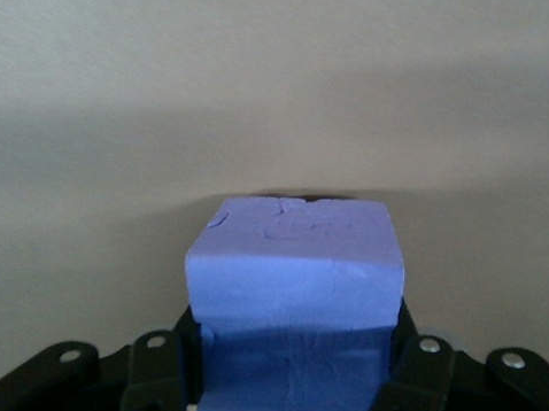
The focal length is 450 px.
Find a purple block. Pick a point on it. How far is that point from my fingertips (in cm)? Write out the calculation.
Where the fingertips would meet: pixel (301, 316), depth ≈ 16.4 cm
Purple block: pixel (294, 280), depth ≈ 11.9 cm
Ahead = object depth - fingertip depth = 11.9 - 16.4 = -4.5 cm
Right of the fingertips ≈ 0.1 cm
Down from the fingertips ≈ -2.7 cm
Straight-line distance = sqrt(ahead^2 + right^2 + down^2) = sqrt((-4.5)^2 + 0.1^2 + (-2.7)^2) = 5.2 cm
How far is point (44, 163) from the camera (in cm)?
17.7
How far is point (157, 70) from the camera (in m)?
0.172
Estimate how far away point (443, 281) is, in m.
0.207
